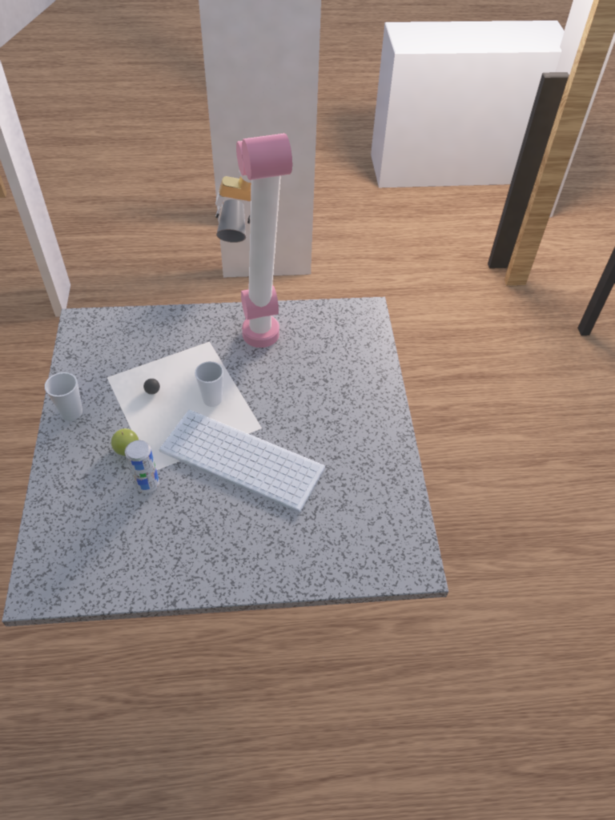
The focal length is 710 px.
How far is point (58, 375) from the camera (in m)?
1.63
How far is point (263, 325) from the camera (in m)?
1.80
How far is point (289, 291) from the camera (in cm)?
315.5
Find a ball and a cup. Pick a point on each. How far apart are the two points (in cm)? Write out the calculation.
Ball: at (151, 386), depth ≈ 170.1 cm
Cup: at (68, 401), depth ≈ 161.3 cm
Offset in the image plane ≈ 17.4 cm
Depth offset = 170.1 - 161.3 = 8.8 cm
Distance = √(offset in the image plane² + depth offset²) = √(17.4² + 8.8²) = 19.5 cm
